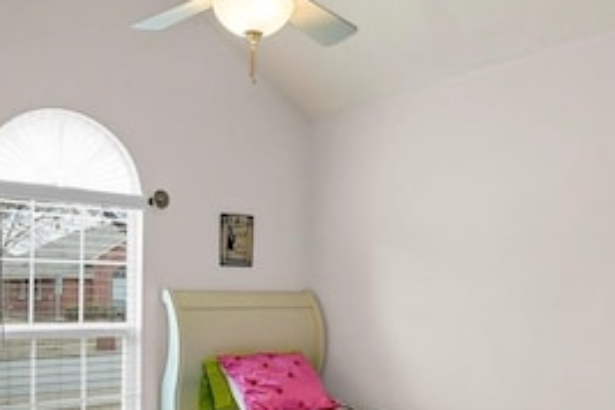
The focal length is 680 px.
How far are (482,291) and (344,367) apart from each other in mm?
1138

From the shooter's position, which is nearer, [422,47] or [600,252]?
[600,252]

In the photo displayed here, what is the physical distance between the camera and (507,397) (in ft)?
11.0

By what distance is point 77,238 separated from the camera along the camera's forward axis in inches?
140

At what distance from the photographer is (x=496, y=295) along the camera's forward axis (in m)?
3.48

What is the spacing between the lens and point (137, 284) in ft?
12.2

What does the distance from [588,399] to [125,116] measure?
8.89ft

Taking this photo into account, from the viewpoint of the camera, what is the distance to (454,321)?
143 inches

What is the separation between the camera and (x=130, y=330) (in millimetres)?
3699

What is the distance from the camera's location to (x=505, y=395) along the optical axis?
338cm

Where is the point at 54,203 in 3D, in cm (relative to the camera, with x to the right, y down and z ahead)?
(-131, 0, 348)

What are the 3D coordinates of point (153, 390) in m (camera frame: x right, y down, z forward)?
(-0.87, 1.05, 3.72)

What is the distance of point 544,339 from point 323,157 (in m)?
1.89

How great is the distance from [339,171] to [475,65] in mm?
1105

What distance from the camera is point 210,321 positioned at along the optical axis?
3.85 metres

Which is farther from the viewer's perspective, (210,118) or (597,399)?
(210,118)

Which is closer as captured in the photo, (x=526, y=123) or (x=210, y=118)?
(x=526, y=123)

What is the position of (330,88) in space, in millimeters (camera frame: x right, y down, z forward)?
(128, -687, 4297)

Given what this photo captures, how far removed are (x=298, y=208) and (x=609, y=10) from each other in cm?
213

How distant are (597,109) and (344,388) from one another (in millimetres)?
2154

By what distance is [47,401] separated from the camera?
3.39m
